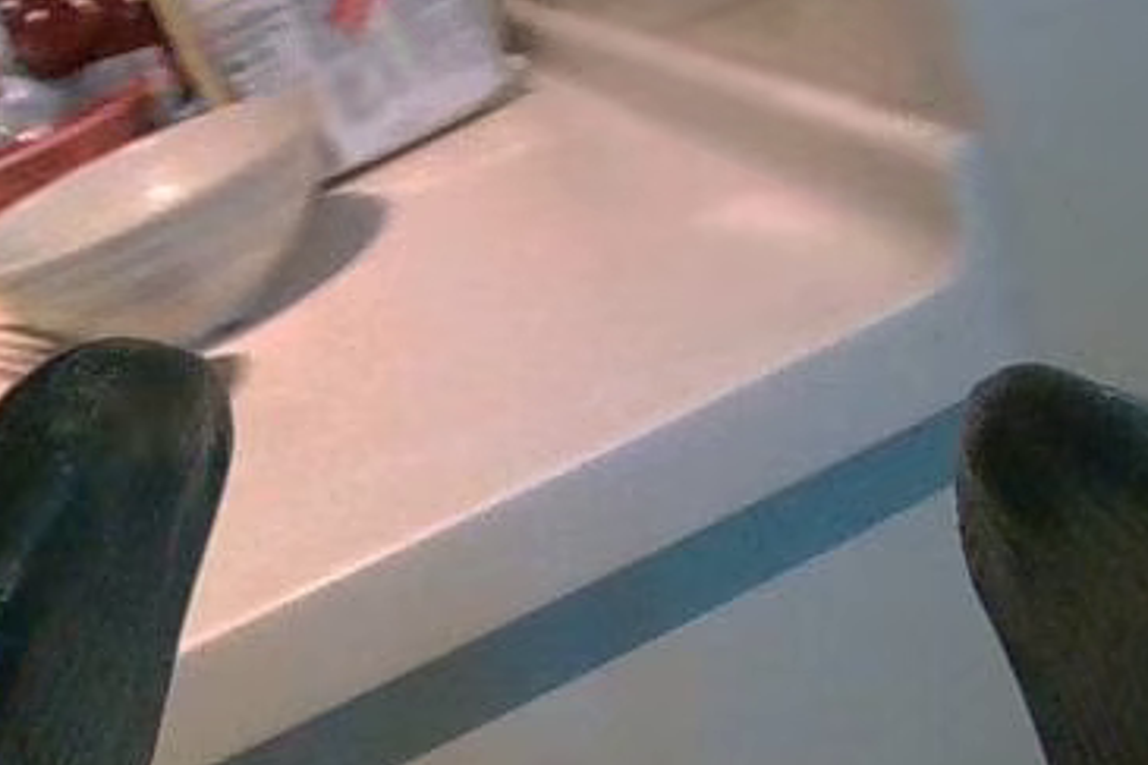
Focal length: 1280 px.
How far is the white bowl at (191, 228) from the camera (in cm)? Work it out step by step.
Physical span ≈ 12.4 cm
Opposite edges: (11, 310), (320, 170)
Apparent span = √((320 - 11)² + (310 - 170)²) = 339 px
Distance = focal length · physical span / apparent span = 1280 · 12.4 / 339 = 46.8 cm
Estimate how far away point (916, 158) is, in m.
0.335
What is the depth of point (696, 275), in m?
0.374
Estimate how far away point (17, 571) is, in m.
0.067
